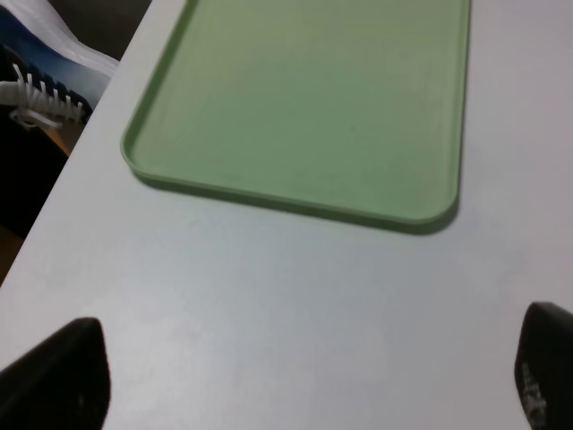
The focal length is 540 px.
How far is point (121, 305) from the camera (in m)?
0.362
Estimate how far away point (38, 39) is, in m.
0.705
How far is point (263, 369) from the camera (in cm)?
34.0
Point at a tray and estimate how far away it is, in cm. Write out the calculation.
Position in the image: (319, 107)
Endpoints: (144, 95), (462, 115)
Apparent span = sqrt((462 - 144)^2 + (115 - 95)^2) = 319 px
True span ≈ 26.0 cm
Depth = focal length * true span / apparent span = 540 * 26.0 / 319 = 44.0 cm
